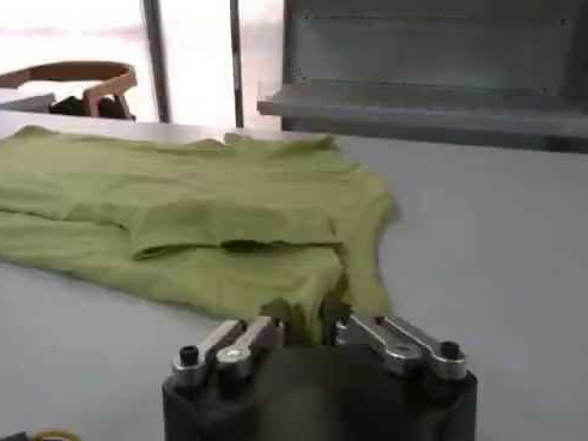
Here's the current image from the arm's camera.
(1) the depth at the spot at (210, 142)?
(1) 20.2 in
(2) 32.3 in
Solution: 1
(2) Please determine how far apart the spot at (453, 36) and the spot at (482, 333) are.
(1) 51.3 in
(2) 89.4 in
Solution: 1
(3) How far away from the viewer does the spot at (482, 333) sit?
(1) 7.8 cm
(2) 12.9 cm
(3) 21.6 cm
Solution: 3
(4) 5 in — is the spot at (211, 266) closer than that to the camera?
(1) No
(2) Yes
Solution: 1
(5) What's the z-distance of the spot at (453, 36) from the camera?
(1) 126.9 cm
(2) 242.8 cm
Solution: 1
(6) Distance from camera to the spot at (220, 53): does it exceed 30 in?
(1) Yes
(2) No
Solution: 1
